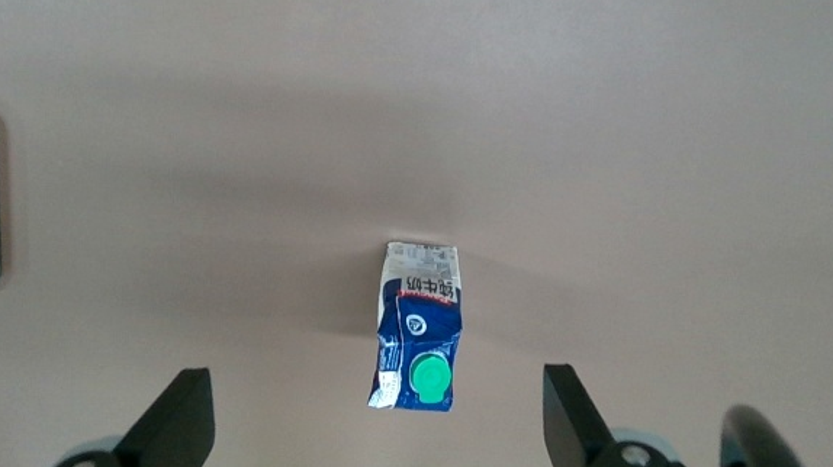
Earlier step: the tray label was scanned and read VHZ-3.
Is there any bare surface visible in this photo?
Yes, most of the surface is bare.
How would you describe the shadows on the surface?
Soft and blurry
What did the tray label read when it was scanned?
VHZ-3
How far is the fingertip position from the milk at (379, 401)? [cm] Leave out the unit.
30.2
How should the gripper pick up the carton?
Grip it gently by its sides so the carton isn't crushed.
